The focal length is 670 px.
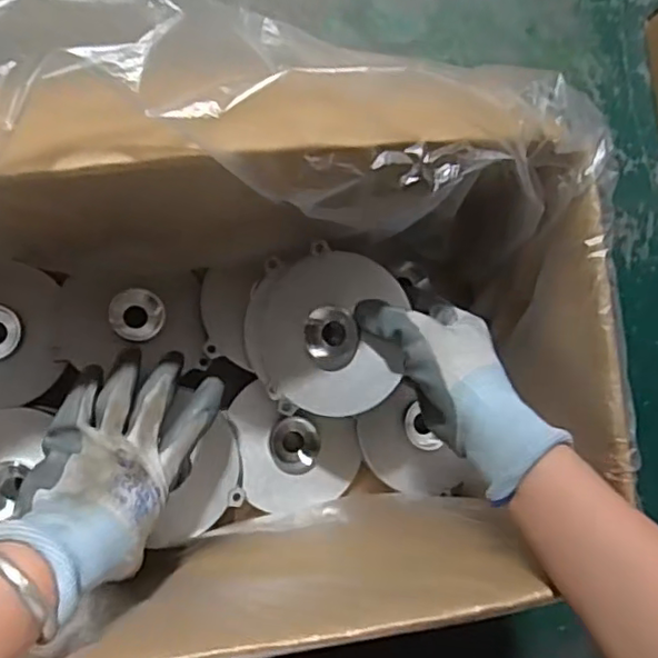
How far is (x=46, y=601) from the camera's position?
328 millimetres

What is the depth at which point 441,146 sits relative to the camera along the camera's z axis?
35.7 centimetres

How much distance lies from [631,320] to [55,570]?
4.186ft

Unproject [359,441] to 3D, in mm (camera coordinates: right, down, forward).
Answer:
(24, 89, 530)

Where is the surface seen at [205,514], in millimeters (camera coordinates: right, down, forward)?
(-91, 136, 492)

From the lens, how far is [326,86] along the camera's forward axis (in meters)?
0.358

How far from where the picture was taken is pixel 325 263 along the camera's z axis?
0.472 metres

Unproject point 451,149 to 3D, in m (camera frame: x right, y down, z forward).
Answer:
(0.066, -0.096, 0.357)

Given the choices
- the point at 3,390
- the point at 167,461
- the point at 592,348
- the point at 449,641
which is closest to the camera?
the point at 592,348

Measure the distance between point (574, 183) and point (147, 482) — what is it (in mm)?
307

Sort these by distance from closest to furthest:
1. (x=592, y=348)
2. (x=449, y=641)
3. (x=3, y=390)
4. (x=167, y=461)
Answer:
1. (x=592, y=348)
2. (x=167, y=461)
3. (x=3, y=390)
4. (x=449, y=641)

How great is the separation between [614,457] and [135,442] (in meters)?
0.287

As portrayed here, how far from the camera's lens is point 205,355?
1.689 ft

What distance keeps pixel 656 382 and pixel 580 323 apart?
1.085 meters

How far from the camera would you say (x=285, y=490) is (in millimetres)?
521

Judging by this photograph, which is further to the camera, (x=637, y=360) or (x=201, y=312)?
(x=637, y=360)

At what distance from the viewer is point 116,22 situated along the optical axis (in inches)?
12.25

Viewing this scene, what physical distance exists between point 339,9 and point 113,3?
3.373 ft

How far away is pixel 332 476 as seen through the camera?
53.0 centimetres

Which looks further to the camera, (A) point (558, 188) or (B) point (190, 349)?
(B) point (190, 349)

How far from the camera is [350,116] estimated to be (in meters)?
0.365

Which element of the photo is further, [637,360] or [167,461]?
[637,360]

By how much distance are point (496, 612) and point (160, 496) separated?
208mm
